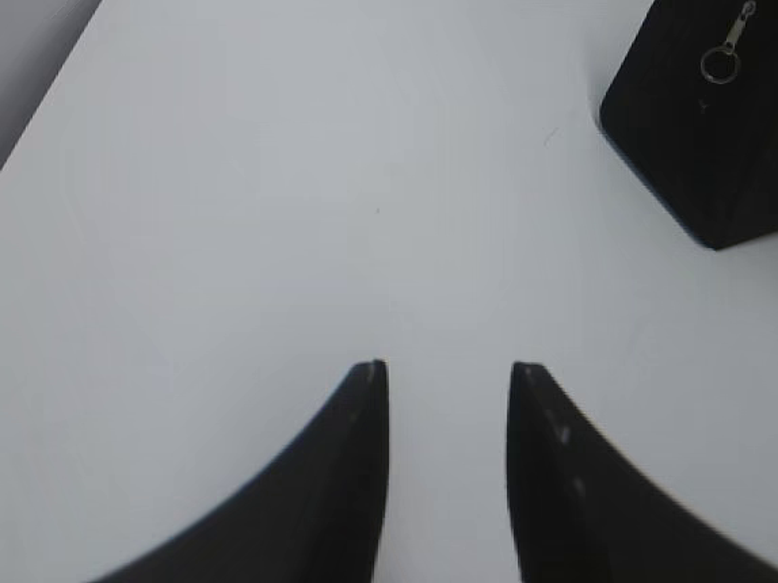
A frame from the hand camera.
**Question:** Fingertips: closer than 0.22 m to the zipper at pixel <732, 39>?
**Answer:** No.

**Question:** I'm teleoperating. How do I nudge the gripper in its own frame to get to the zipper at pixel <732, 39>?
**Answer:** Right 0.181 m, up 0.039 m, forward 0.337 m.

